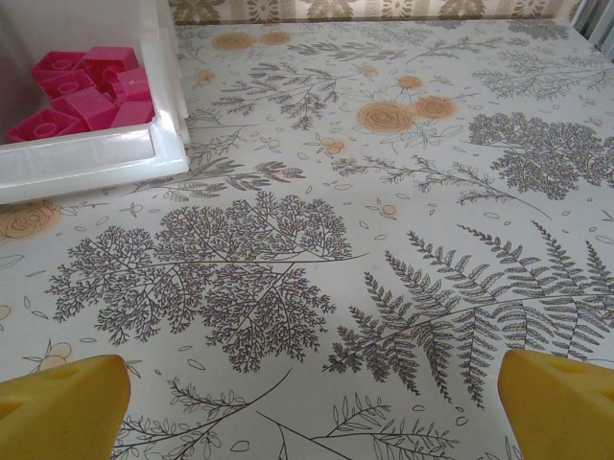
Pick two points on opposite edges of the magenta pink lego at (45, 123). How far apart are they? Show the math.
Actual size ≈ 3.9 cm
Opposite edges: (11, 129), (78, 118)
Size in pixels = √((78 − 11)² + (129 − 118)²) = 68 px
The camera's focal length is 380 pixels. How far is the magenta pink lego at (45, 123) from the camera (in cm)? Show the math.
Depth = focal length × actual size ÷ size in pixels = 380 × 3.9 ÷ 68 = 21.8 cm
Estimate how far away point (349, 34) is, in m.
0.367
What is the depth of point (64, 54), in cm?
28.8
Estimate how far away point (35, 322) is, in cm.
17.6
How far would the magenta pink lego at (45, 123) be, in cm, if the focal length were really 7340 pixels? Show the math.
Depth = focal length × actual size ÷ size in pixels = 7340 × 3.9 ÷ 68 = 421.0 cm
